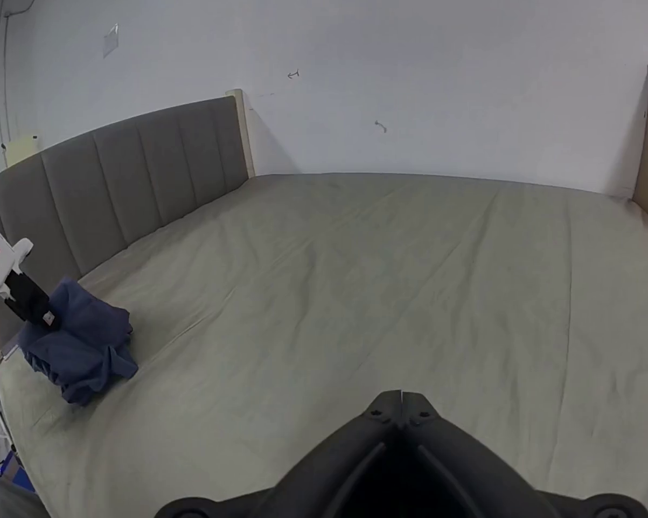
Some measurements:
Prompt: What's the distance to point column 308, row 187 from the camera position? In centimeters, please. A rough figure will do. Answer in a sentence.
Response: From the lens, point column 308, row 187 is about 101 centimeters away.

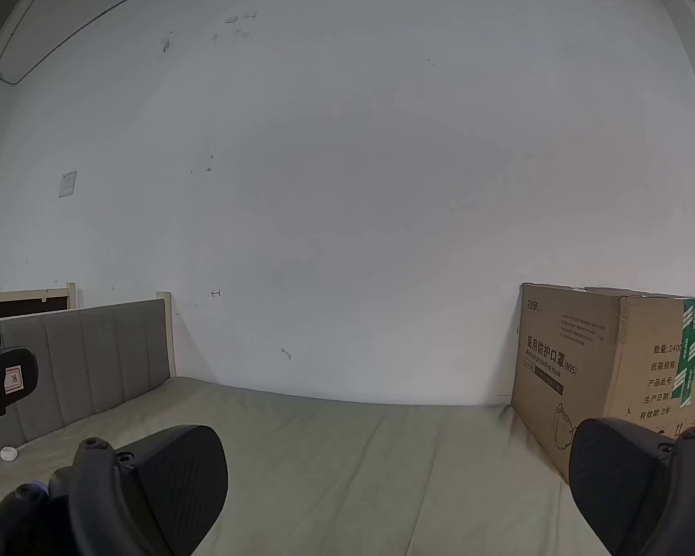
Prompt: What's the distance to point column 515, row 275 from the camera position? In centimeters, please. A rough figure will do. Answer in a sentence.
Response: From the lens, point column 515, row 275 is about 107 centimeters away.

